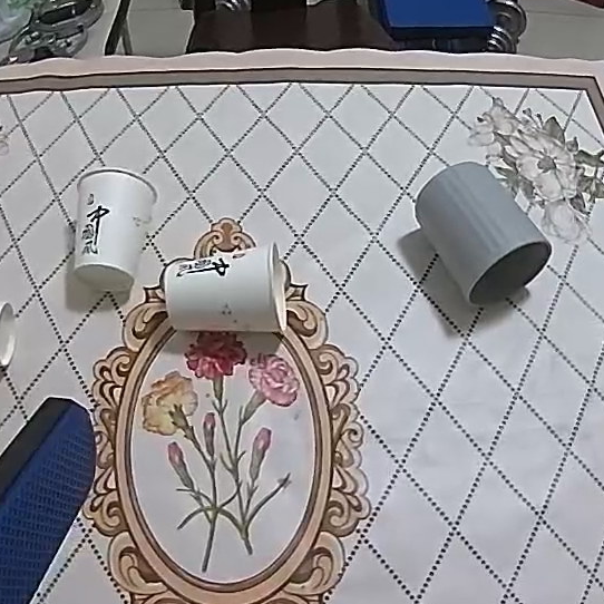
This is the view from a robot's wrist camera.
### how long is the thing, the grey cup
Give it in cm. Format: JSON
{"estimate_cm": 12}

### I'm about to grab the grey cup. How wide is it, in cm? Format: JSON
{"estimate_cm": 7}

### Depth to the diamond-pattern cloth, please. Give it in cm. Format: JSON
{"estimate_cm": 45}

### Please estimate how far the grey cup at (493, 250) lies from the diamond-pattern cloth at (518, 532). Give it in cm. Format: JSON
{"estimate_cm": 21}

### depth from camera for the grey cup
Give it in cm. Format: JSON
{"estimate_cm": 52}

